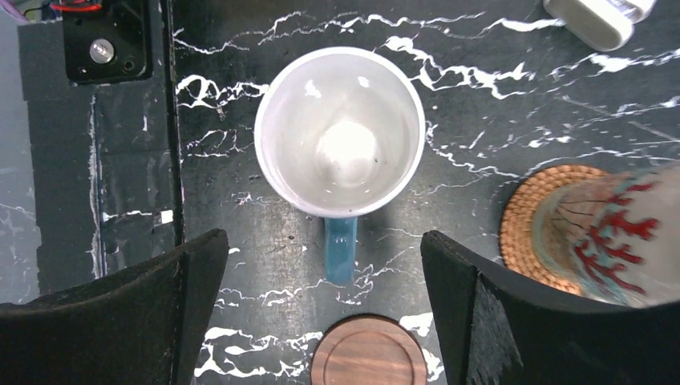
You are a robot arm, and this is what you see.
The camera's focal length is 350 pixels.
Prompt: Would the gripper have to move left or right to meet the woven coaster at <560, 176>?
Response: Right

Prompt: Depth estimate for the woven coaster at <560, 176>, please. (Unit: metres)
Response: 0.261m

